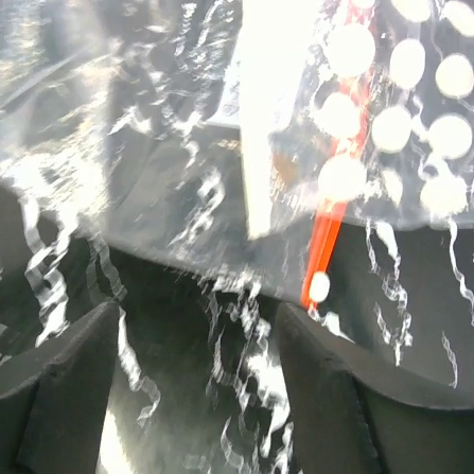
Determine whether the orange-red strip at pixel (335, 228) is positioned to the right of the gripper in the frame.
Answer: Yes.
The dotted bag at pixel (431, 117): how far in front of the fingers, along the direction the hand points? A rough figure will do.
Answer: 0.18 m.
How far should I advance the hand so its fingertips are level with the orange-red strip at pixel (335, 228)? A rough figure will do.
Answer: 0.12 m.
How much do the fingers need to go left or right to get in line with the dotted bag at pixel (431, 117)? A rough figure will do.
Answer: Right 0.16 m.
